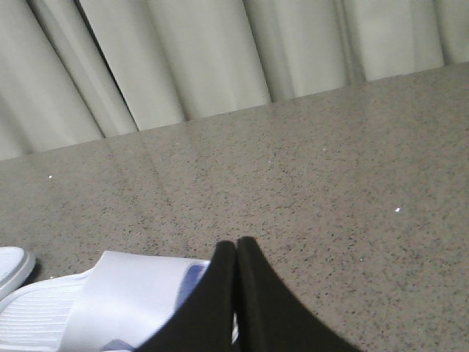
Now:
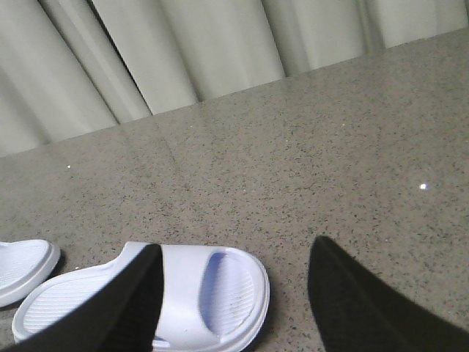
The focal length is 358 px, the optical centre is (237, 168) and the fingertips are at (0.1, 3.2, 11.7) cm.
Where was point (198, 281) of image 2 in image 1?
[175, 293]
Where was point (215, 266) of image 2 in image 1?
[193, 279]
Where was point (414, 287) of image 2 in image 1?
[386, 305]
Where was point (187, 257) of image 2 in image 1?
[165, 268]
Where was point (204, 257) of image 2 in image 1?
[181, 269]
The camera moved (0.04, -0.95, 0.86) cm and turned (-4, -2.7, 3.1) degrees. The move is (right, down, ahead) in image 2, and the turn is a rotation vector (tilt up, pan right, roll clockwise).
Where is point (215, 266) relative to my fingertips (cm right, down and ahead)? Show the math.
In image 1: (193, 279)
Lens distortion: small
With the camera's turn undone = (193, 279) rotated by (4, 2.7, -3.1) degrees = (216, 253)
Parallax in y = 253 - 266 = -13 px
Pixels from centre = 253 - 168 = 85 px
Depth = (focal length × move down - pixels from centre × move ahead) / parallax = (358 × (-0.95) - 85 × 0.86) / (-13) = (-340.1 - 73.1) / (-13) = -413.2 / (-13) = 31.8 cm
Right of the camera = (x - centre x) × depth / focal length = (215 - 237) × 31.8 / 358 = -2.0 cm
Down from the camera = (y - centre y) × depth / focal length = (266 - 168) × 31.8 / 358 = 8.7 cm
Offset = (right, down, depth) - fingertips = (-2.0, 8.7, 31.8) - (0.1, 3.2, 11.7) = (-2.1, 5.5, 20.1) cm
Between the fingers? no
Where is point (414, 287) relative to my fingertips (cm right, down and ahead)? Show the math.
In image 1: (386, 305)
Lens distortion: small
With the camera's turn undone = (386, 305) rotated by (4, 2.7, -3.1) degrees = (409, 271)
Parallax in y = 271 - 287 = -16 px
Pixels from centre = 271 - 168 = 103 px
Depth = (focal length × move down - pixels from centre × move ahead) / parallax = (358 × (-0.95) - 103 × 0.86) / (-16) = (-340.1 - 88.58) / (-16) = -428.68 / (-16) = 26.8 cm
Right of the camera ≈ 13.1 cm
Down from the camera ≈ 8.8 cm
Offset = (right, down, depth) - fingertips = (13.1, 8.8, 26.8) - (0.1, 3.2, 11.7) = (13.0, 5.6, 15.1) cm
Between the fingers? no
